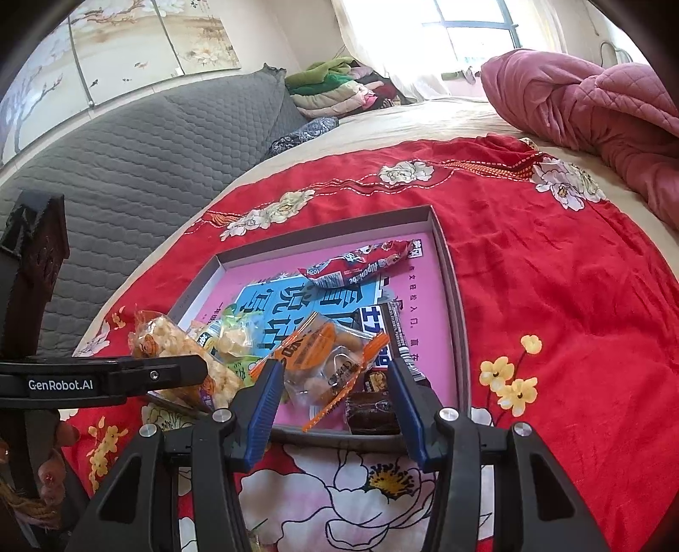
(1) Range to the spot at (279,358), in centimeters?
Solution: 15.2 centimeters
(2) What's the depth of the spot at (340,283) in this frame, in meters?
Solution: 0.237 meters
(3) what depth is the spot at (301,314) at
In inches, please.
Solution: 9.3 inches
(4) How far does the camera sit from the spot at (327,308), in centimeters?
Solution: 23.1 centimeters
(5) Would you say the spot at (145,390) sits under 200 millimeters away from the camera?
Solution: Yes
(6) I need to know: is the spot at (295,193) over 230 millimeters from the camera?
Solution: Yes
